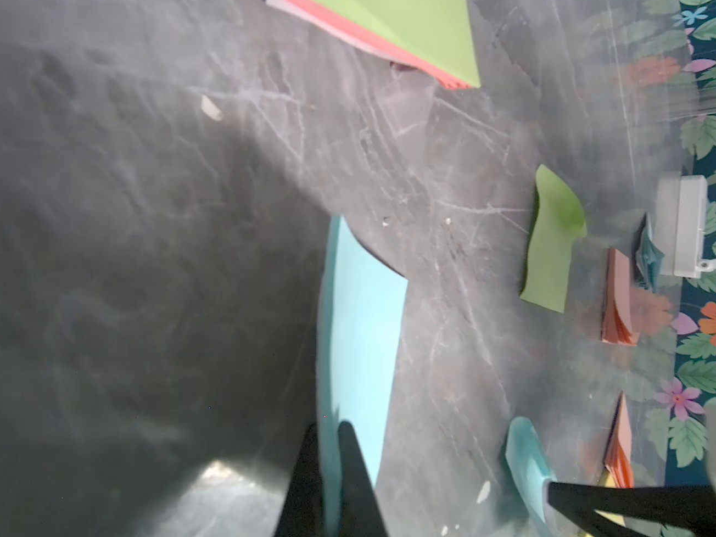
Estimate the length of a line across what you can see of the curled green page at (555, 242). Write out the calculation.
Real size ≈ 7.8 cm
Opposite edges: (547, 308), (564, 182)
Size in the image = √((564 − 547)² + (308 − 182)²) = 127 px
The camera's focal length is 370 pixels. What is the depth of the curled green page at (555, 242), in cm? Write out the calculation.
Distance from the camera = focal length × real size ÷ size in the image = 370 × 7.8 ÷ 127 = 22.7 cm
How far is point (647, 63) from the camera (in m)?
0.385
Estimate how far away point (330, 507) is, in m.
0.066
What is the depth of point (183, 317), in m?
0.087
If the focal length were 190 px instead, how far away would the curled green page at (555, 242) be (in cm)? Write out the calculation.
Distance from the camera = focal length × real size ÷ size in the image = 190 × 7.8 ÷ 127 = 11.7 cm
